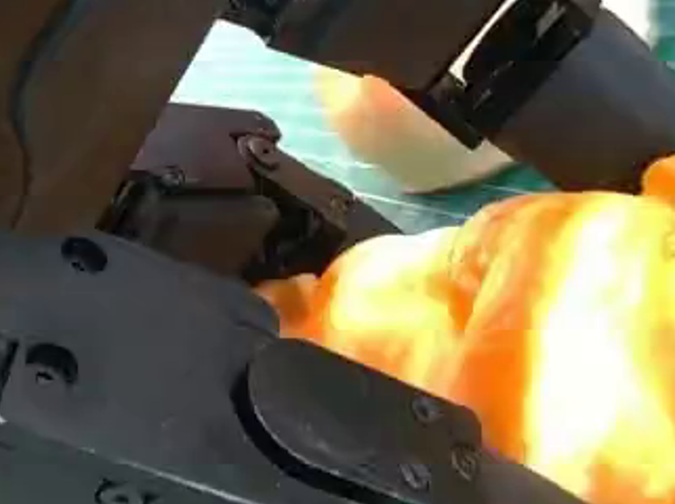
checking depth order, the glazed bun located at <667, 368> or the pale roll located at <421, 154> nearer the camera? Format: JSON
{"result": "glazed bun"}

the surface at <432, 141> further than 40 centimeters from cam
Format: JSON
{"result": false}

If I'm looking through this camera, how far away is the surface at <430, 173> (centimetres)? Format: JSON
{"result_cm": 20.5}

